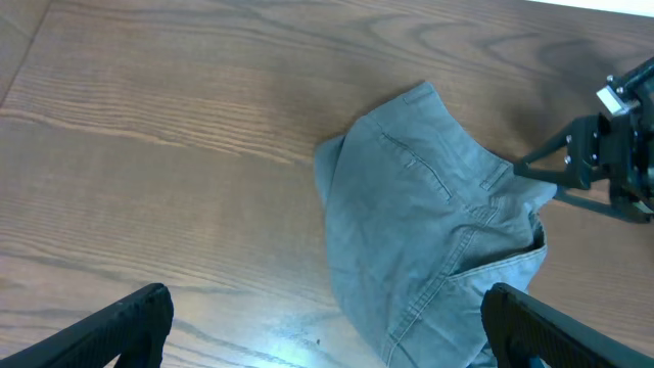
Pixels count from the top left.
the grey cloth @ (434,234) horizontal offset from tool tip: 14 centimeters right.
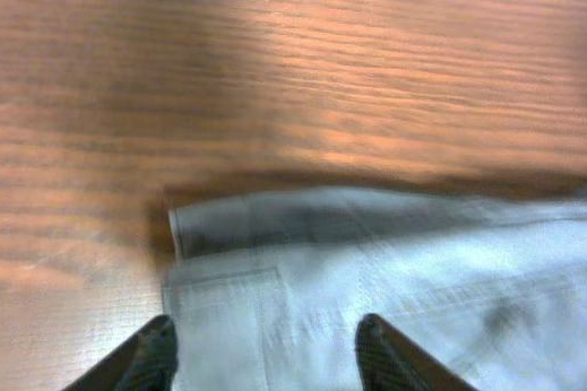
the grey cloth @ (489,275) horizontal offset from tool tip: 15 centimeters right.
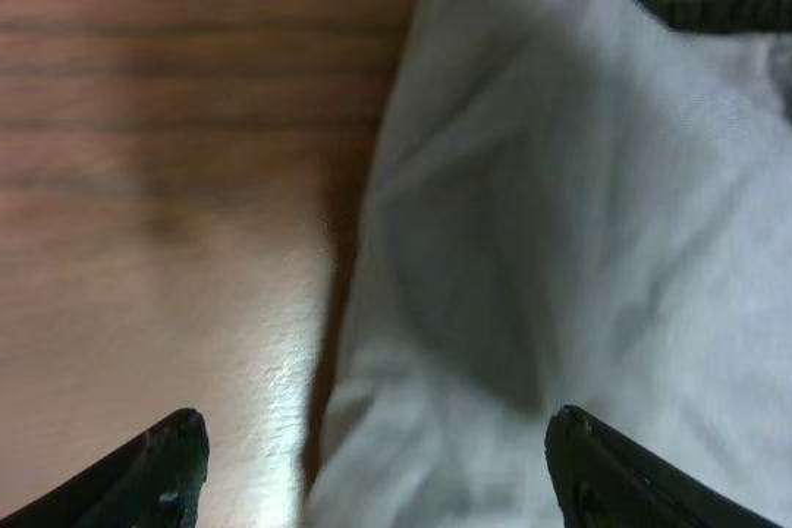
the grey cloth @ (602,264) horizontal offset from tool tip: 8 centimeters right.
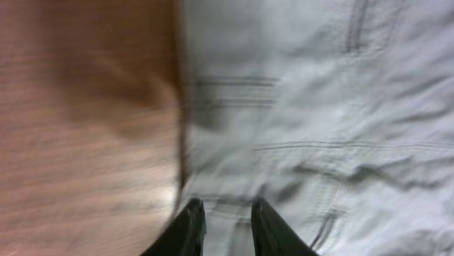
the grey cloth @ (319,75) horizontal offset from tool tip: 6 centimeters right.
